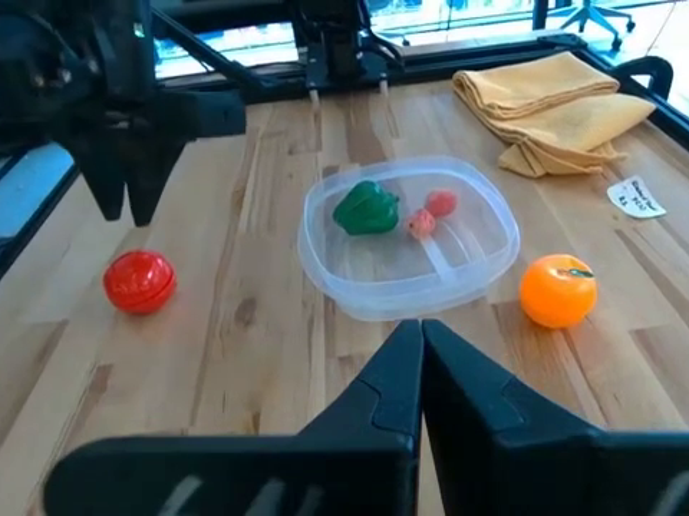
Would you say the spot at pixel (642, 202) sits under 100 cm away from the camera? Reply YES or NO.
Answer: YES
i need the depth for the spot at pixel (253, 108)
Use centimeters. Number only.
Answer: 72.2
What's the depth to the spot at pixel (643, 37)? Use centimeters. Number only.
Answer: 329.0
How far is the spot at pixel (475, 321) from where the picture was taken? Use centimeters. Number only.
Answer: 35.1
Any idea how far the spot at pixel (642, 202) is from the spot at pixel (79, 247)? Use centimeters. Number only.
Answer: 56.6
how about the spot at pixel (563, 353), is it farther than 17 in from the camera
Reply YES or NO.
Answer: NO
